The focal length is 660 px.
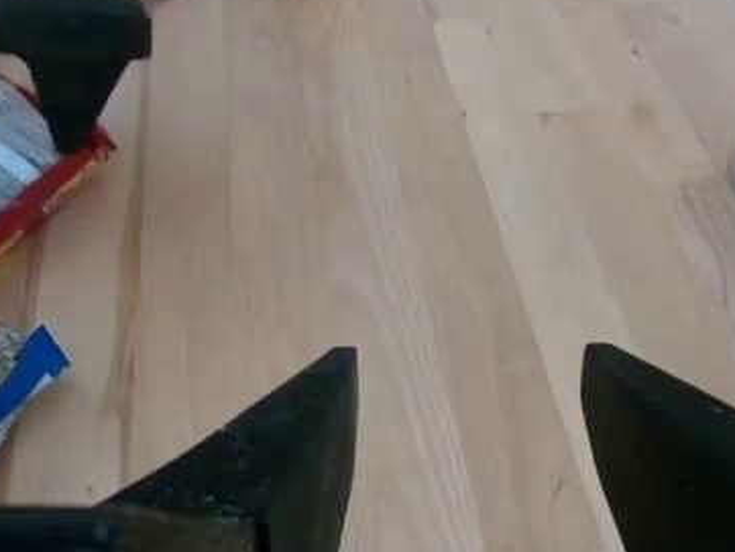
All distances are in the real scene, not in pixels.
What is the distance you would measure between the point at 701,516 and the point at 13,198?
13.11 inches

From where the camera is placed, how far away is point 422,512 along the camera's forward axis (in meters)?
0.27

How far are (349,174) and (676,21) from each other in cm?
27.0

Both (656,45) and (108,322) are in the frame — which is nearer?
(108,322)

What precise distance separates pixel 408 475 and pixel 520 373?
7.0cm

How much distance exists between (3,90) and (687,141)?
38.2 cm

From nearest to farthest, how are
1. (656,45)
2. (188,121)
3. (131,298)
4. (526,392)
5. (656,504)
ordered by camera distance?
(656,504), (526,392), (131,298), (188,121), (656,45)

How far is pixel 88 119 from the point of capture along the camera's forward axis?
0.32m

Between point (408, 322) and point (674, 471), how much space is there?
0.24m

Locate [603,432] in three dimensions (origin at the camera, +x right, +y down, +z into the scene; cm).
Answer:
(3.5, 2.3, 9.5)

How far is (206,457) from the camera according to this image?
69 millimetres

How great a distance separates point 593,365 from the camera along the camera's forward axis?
0.10 m

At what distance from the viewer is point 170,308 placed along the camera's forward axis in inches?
12.59

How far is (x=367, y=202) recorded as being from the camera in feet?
1.16

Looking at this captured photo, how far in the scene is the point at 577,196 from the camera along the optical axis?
1.172 ft

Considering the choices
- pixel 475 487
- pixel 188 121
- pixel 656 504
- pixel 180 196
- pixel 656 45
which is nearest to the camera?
pixel 656 504

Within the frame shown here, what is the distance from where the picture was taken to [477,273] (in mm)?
330

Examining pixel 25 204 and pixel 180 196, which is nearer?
pixel 25 204

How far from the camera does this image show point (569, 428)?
0.28 m

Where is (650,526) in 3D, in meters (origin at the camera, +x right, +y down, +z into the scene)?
(0.036, 0.031, 0.081)

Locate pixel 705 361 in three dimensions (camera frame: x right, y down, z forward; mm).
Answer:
(159, 40, 302)

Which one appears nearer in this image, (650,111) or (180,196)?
(180,196)

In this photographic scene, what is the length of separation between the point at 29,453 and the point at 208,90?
227mm
